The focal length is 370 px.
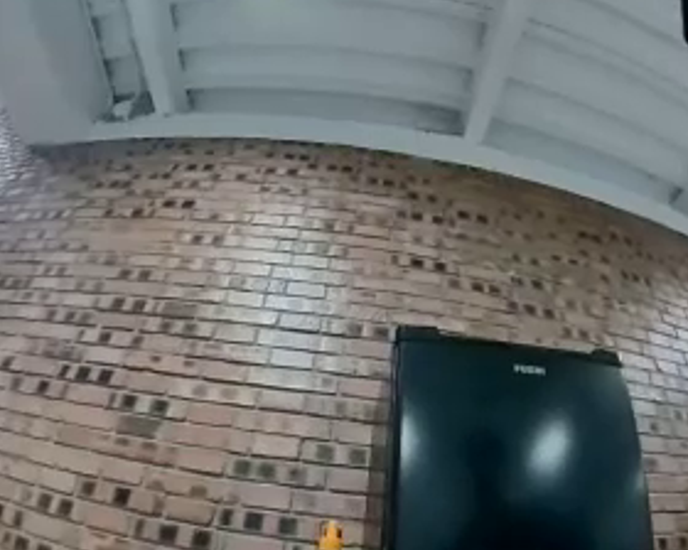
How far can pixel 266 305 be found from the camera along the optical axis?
107.9 cm

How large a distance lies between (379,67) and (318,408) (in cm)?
172.6

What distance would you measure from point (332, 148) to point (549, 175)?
104.0 cm

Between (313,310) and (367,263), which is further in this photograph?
(367,263)

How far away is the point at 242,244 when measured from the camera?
1.248 metres

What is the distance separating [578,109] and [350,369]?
74.34 inches

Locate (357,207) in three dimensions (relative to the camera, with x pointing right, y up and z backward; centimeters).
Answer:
(5.0, 25.2, -142.7)

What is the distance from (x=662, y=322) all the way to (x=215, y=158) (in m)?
1.939

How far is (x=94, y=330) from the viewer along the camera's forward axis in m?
0.975

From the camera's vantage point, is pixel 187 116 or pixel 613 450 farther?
pixel 187 116

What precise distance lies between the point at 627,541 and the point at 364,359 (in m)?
0.731

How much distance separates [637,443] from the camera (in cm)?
46.7

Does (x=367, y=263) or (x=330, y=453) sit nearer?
(x=330, y=453)

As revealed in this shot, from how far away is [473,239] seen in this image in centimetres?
137.2

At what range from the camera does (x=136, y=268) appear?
1.148m

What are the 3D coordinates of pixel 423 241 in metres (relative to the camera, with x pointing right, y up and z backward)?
(0.278, 0.121, -1.330)

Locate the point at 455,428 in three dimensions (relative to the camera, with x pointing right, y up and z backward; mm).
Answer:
(159, -205, -470)

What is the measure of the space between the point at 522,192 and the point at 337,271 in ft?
3.248

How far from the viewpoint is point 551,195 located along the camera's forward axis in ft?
5.475

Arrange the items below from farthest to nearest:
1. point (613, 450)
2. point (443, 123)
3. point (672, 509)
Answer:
point (443, 123), point (672, 509), point (613, 450)

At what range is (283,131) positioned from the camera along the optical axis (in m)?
1.766

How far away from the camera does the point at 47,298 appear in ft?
3.430

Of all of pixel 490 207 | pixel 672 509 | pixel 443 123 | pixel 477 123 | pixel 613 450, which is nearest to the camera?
pixel 613 450
